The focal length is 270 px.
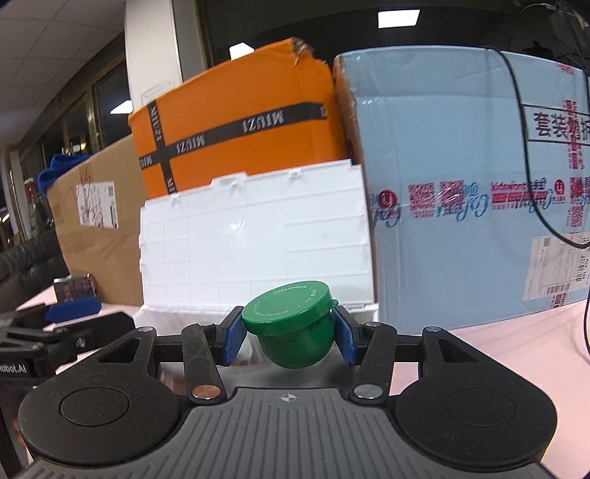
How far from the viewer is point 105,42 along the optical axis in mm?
1792

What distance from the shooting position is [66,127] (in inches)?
97.92

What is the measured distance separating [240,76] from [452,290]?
273 mm

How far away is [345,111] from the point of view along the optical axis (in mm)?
217

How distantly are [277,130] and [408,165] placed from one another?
111 millimetres

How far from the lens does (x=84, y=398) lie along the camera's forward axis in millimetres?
43

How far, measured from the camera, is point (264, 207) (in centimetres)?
20.4

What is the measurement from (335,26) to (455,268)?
347.9 cm

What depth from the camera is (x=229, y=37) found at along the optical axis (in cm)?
224.3

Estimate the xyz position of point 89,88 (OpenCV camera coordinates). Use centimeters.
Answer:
(-221.7, -178.2, 211.6)

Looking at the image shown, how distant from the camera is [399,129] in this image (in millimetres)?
201

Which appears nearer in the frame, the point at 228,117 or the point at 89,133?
the point at 228,117

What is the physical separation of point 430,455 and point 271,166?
0.208 meters

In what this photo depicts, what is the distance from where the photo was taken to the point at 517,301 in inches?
8.65

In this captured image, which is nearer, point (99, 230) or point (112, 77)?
point (99, 230)

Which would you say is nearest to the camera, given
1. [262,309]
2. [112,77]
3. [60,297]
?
[262,309]

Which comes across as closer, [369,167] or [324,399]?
[324,399]

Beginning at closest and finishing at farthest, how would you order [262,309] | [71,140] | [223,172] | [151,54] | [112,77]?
1. [262,309]
2. [223,172]
3. [151,54]
4. [112,77]
5. [71,140]

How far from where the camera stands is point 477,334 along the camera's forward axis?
229mm

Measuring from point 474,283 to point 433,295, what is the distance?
0.047m

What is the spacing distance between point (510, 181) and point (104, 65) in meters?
3.359

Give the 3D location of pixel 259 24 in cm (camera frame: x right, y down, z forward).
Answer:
(-29.6, -240.6, 226.6)

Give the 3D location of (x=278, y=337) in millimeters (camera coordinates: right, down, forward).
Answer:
(-3, 40, 116)
